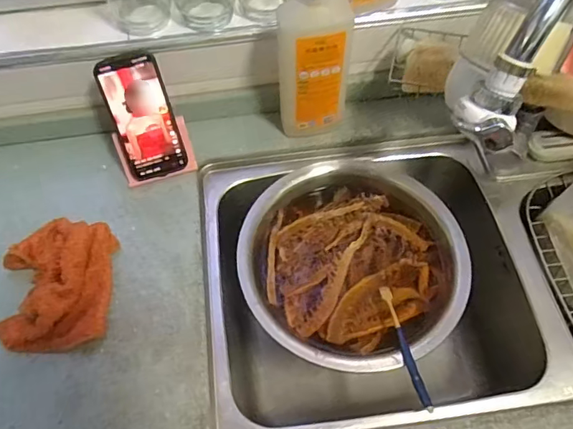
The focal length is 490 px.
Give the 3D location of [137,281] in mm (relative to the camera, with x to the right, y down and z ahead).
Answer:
(-185, 84, 603)

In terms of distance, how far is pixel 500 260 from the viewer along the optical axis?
2.201 feet

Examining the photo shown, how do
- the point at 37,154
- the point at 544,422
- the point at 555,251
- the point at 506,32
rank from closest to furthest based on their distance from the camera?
the point at 506,32, the point at 544,422, the point at 555,251, the point at 37,154

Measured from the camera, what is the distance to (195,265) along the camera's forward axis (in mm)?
620

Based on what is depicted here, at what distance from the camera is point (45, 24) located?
2.115 feet

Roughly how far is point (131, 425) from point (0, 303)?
23.7cm

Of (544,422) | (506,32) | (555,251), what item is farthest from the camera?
(555,251)

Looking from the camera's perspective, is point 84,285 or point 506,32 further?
point 84,285

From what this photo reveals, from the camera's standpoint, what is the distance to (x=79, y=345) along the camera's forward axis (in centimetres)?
55.6

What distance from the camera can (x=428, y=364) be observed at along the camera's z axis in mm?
782

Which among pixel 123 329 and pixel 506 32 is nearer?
pixel 506 32

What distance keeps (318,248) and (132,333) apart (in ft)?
0.892

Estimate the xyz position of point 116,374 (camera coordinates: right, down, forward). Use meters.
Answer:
(-0.190, 0.179, 0.541)

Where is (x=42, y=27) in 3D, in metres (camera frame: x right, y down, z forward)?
(-0.325, -0.249, 0.644)

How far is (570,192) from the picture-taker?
647mm

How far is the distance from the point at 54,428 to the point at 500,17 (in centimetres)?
60.8

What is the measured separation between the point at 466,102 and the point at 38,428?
0.551 meters

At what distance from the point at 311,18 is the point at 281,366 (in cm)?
49.8

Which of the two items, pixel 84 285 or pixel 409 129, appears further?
pixel 409 129

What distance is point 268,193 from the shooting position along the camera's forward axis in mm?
691

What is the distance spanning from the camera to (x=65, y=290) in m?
0.552

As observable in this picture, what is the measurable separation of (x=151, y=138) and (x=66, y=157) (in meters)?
0.154

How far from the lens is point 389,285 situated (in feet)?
2.195
